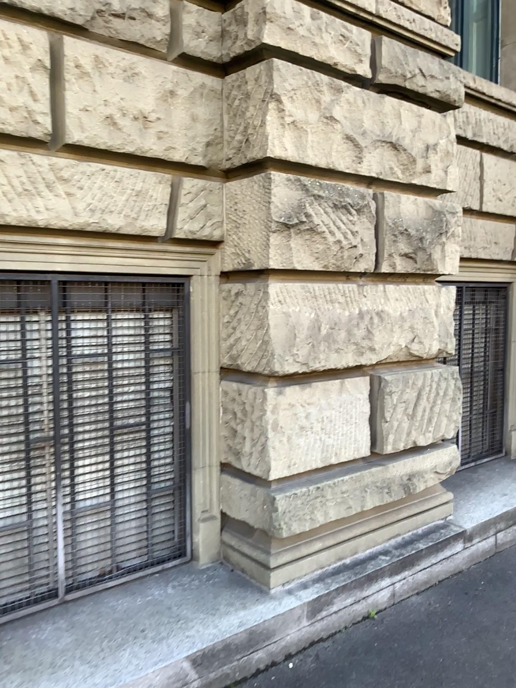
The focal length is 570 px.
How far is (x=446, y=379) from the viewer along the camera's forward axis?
3.52 meters

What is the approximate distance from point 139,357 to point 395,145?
183cm

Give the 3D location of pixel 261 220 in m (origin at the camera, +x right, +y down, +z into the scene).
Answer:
(0.02, -0.54, 2.63)

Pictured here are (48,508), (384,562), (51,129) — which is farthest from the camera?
(384,562)

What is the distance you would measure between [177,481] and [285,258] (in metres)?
1.29

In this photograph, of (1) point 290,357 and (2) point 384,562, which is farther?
(2) point 384,562

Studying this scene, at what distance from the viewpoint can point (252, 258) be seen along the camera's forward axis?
268cm

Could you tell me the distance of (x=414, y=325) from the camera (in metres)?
3.35

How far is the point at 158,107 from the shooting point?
265cm

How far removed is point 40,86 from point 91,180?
0.41m

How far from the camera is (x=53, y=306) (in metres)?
2.62

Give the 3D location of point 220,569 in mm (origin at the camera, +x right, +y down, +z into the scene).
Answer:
(-192, 1225, 2996)

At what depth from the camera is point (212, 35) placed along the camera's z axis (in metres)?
2.76

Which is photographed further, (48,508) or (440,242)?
(440,242)

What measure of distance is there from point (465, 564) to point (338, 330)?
181 centimetres

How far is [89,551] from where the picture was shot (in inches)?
111

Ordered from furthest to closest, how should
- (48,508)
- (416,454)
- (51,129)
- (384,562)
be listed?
(416,454), (384,562), (48,508), (51,129)

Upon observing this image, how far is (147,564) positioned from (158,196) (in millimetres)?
1863

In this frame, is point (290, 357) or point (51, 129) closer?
point (51, 129)

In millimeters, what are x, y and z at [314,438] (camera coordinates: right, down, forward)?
(295, 521, 2928)

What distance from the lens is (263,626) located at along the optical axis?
2564mm

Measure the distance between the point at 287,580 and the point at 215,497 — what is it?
0.55 m

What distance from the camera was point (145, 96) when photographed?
2609 millimetres
